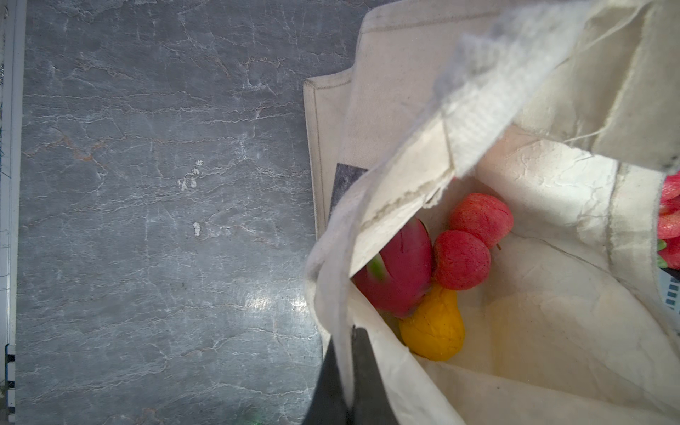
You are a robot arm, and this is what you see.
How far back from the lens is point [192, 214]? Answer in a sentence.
The camera sees point [192, 214] at a depth of 0.266 m.
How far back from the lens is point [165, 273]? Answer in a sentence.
The camera sees point [165, 273] at a depth of 0.267 m.
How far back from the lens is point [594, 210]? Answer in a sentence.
The camera sees point [594, 210] at a depth of 0.223 m.
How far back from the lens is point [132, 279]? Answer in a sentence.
The camera sees point [132, 279] at a depth of 0.262 m.
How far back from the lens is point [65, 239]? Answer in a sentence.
The camera sees point [65, 239] at a depth of 0.250 m.
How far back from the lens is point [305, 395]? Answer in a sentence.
The camera sees point [305, 395] at a depth of 0.304 m.
